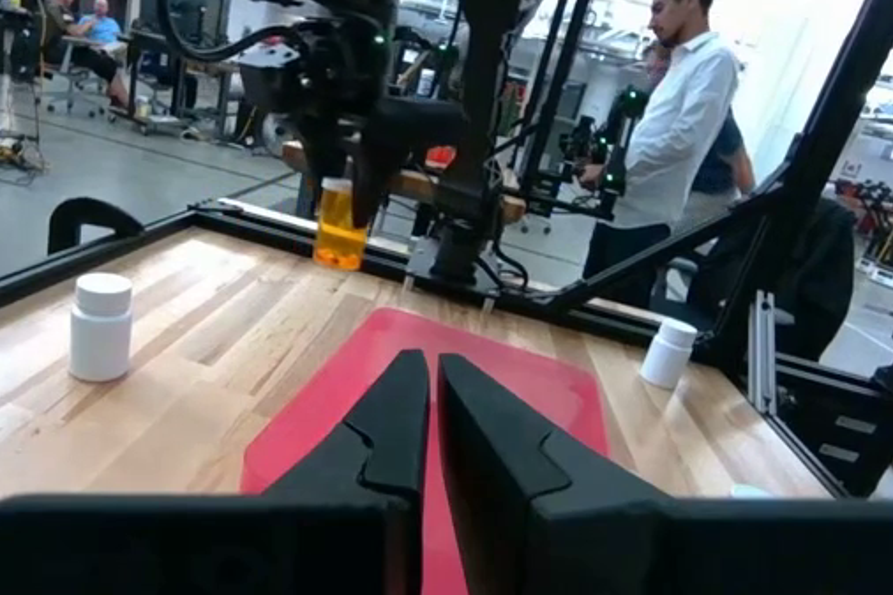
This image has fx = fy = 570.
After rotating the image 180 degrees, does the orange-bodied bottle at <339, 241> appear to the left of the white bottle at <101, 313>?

Yes

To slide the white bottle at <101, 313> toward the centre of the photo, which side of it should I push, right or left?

Left

